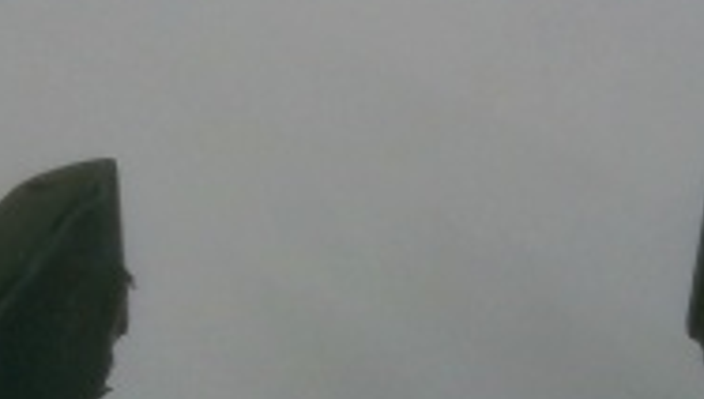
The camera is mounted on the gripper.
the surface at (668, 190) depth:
24.8 centimetres
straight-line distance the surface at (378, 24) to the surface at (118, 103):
9.9 centimetres
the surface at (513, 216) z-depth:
24.0 centimetres
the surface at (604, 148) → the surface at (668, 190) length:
2.3 centimetres
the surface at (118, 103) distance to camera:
26.7 centimetres
